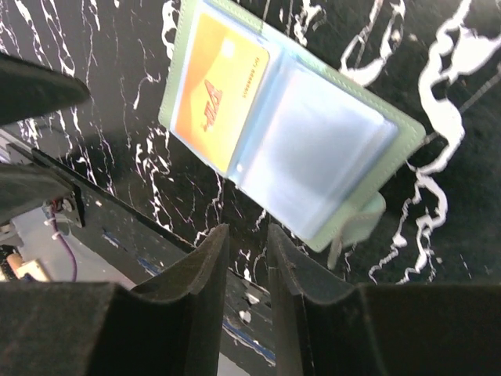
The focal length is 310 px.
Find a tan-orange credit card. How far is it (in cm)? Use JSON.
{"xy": [227, 66], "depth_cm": 18.1}
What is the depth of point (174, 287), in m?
0.074
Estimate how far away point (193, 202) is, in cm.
27.0
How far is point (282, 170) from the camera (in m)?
0.191
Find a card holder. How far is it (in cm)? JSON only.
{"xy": [310, 144], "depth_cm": 17.4}
